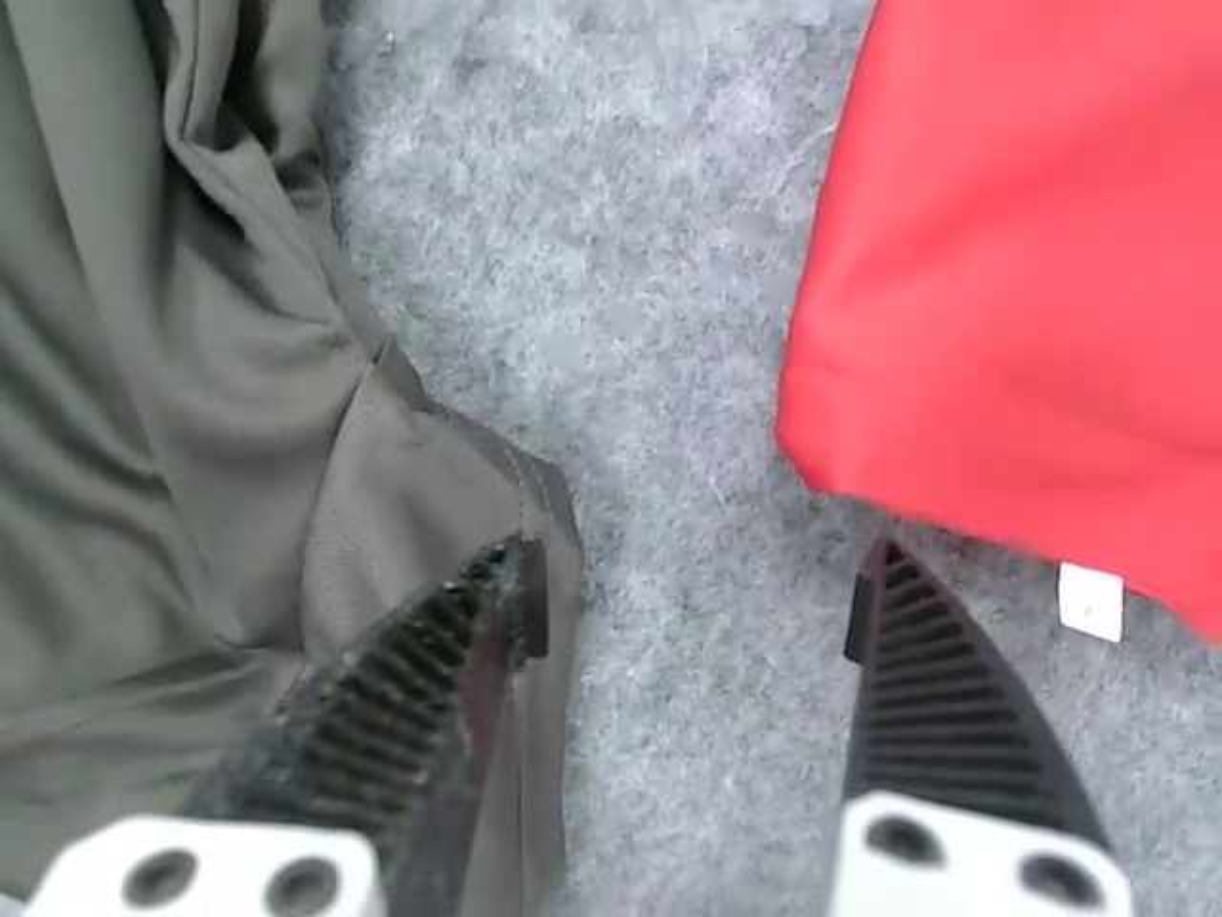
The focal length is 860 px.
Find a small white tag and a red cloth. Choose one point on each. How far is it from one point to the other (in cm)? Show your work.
Small white tag: at (1089, 593), depth ≈ 19.6 cm
Red cloth: at (1003, 377), depth ≈ 18.5 cm
Difference in the image plane ≈ 5.4 cm
Depth difference = 19.6 − 18.5 = 1.1 cm
Total distance = √(difference in the image plane² + depth difference²) = √(5.4² + 1.1²) = 5.5 cm
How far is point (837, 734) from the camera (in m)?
0.22
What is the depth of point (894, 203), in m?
0.19
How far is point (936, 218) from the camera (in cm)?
18.7
